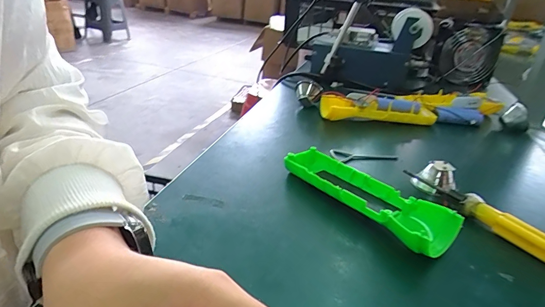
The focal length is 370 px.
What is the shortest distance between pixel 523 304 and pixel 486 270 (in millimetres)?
31

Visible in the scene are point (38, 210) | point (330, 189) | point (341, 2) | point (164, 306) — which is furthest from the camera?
point (341, 2)

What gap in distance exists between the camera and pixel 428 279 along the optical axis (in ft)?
0.842

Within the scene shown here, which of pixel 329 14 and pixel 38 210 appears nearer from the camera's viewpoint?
pixel 38 210

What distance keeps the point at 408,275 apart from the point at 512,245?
0.106 m

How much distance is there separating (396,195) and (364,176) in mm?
36

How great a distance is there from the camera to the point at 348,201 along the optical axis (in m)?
0.313

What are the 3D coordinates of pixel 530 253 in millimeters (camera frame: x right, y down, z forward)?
(202, 78, 286)

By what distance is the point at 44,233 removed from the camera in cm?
17.8

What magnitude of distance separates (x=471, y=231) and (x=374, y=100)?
250 mm

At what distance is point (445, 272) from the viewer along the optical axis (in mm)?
264

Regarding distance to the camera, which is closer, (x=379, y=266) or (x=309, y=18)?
(x=379, y=266)

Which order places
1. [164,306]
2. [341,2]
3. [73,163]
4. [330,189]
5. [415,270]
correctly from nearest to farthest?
[164,306], [73,163], [415,270], [330,189], [341,2]

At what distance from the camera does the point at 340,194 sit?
0.317 m

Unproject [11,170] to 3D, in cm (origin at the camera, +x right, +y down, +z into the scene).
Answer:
(-14.9, 1.0, 20.9)

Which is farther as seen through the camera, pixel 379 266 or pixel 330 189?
pixel 330 189

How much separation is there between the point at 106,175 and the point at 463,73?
769 millimetres

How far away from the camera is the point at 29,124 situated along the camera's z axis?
245mm

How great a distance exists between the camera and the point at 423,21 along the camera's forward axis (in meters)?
0.623

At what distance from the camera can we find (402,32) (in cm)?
67.0

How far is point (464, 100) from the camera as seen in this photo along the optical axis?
56.4cm

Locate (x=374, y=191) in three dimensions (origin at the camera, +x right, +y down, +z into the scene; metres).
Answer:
(0.093, 0.035, 0.334)

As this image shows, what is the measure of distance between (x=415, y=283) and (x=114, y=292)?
0.199 m
